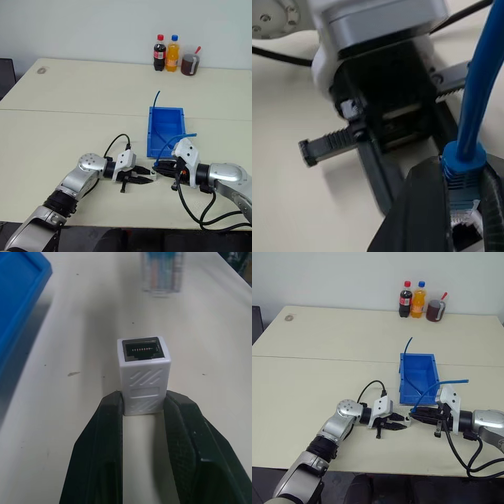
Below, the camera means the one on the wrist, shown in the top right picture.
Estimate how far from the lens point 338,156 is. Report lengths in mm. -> about 218mm
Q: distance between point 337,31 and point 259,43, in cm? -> about 19.6cm
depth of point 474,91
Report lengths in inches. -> about 2.7in
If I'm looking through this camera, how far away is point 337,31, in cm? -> about 13.3cm
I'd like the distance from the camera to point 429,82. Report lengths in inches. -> about 6.6in
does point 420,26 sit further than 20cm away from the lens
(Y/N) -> N
